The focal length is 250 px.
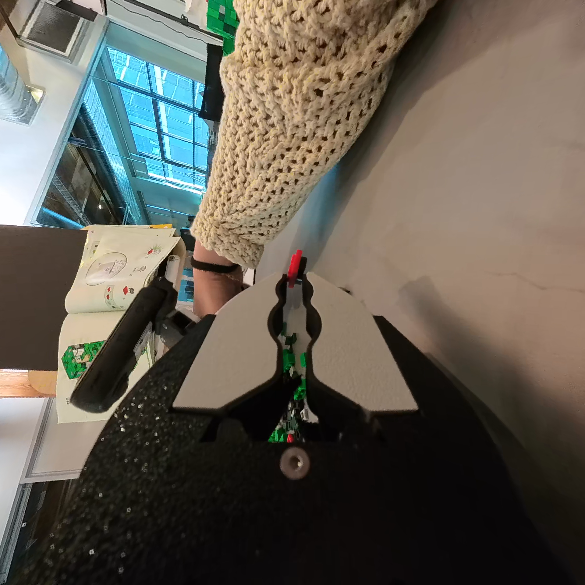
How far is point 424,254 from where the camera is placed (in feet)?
0.38

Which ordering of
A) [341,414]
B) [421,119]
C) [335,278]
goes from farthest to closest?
1. [335,278]
2. [421,119]
3. [341,414]

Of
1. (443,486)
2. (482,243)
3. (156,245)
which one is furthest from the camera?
(156,245)

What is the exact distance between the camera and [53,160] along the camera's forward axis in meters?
2.43

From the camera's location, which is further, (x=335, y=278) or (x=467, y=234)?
(x=335, y=278)

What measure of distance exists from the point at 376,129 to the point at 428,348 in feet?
0.48

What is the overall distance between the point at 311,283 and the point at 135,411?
8.0 cm

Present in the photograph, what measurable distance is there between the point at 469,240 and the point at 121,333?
25.2cm

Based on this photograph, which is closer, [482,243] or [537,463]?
[537,463]

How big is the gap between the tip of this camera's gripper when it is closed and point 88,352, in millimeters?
478

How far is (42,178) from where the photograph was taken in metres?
2.34

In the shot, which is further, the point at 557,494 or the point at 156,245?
the point at 156,245

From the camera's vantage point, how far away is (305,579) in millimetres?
37

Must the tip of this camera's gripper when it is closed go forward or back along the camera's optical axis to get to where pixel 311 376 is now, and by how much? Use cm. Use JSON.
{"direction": "back", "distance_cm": 7.2}

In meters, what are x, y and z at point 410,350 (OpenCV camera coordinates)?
(0.039, 0.019, 0.081)

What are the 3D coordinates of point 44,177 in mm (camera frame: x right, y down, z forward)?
(-2375, -1098, 2349)

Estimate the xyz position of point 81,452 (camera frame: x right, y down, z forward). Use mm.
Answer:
(-2483, 1887, 2893)

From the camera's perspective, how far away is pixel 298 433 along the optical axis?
207 mm

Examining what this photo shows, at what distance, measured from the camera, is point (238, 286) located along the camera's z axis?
282 millimetres

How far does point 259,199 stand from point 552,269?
178 millimetres

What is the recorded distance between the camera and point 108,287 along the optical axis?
451 millimetres

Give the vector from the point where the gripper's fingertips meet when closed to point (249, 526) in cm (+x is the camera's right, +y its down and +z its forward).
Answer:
(-0.8, 4.9, -10.2)

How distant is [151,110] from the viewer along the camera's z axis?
4.26 metres

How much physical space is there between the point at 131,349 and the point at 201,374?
180 millimetres

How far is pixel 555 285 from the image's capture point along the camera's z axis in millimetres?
70

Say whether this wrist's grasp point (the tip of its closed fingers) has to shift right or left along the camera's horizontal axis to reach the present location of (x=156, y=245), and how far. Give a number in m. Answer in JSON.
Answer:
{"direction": "left", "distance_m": 0.277}

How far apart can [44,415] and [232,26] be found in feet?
13.11
